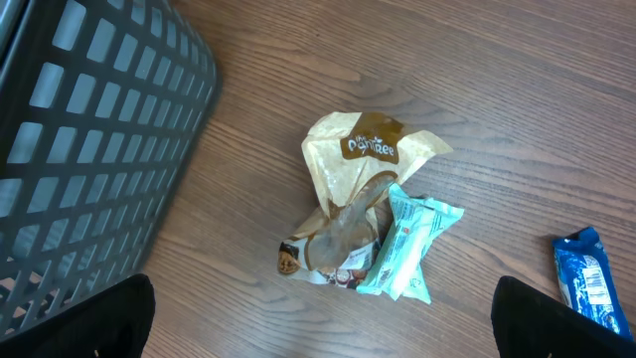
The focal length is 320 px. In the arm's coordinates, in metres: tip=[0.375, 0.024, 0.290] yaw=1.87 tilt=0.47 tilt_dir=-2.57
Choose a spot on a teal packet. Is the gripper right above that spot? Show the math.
Teal packet: at (424, 217)
Going straight down, the gripper lands at: (348, 214)
Error right in the image: about 0.077 m
Error up in the image: about -0.005 m
Image right, in the arm's axes = (cos(yaw), sin(yaw)) = (cos(1.87), sin(1.87)) = (-0.295, 0.956)
Image up, in the arm's axes = (-sin(yaw), cos(yaw)) = (-0.956, -0.295)
Move = error right * image right + error up * image up = 0.077 * (-0.295, 0.956) + (-0.005) * (-0.956, -0.295) = (-0.018, 0.075) m
New position = tip + move = (0.375, 0.024) + (-0.018, 0.075) = (0.357, 0.099) m
Length of the move = sqrt((-0.018)^2 + 0.075^2) = 0.077 m
Lined up (within 0.02 m)? 0.077 >= 0.02, so no
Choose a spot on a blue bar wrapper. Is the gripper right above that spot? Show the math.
Blue bar wrapper: at (586, 282)
Going straight down, the gripper lands at: (348, 214)
Error right in the image: about 0.238 m
Error up in the image: about -0.068 m
Image right, in the arm's axes = (cos(yaw), sin(yaw)) = (cos(1.87), sin(1.87)) = (-0.295, 0.956)
Image up, in the arm's axes = (-sin(yaw), cos(yaw)) = (-0.956, -0.295)
Move = error right * image right + error up * image up = 0.238 * (-0.295, 0.956) + (-0.068) * (-0.956, -0.295) = (-0.005, 0.248) m
New position = tip + move = (0.375, 0.024) + (-0.005, 0.248) = (0.370, 0.272) m
Length of the move = sqrt((-0.005)^2 + 0.248^2) = 0.248 m
Lined up (within 0.02 m)? 0.248 >= 0.02, so no
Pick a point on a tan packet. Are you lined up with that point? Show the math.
Tan packet: at (365, 152)
Going straight down, the gripper lands at: (348, 214)
Error right in the image: about 0.015 m
Error up in the image: about 0.059 m
Image right, in the arm's axes = (cos(yaw), sin(yaw)) = (cos(1.87), sin(1.87)) = (-0.295, 0.956)
Image up, in the arm's axes = (-sin(yaw), cos(yaw)) = (-0.956, -0.295)
Move = error right * image right + error up * image up = 0.015 * (-0.295, 0.956) + 0.059 * (-0.956, -0.295) = (-0.061, -0.003) m
New position = tip + move = (0.375, 0.024) + (-0.061, -0.003) = (0.314, 0.021) m
Length of the move = sqrt((-0.061)^2 + (-0.003)^2) = 0.061 m
Lined up (within 0.02 m)? 0.061 >= 0.02, so no
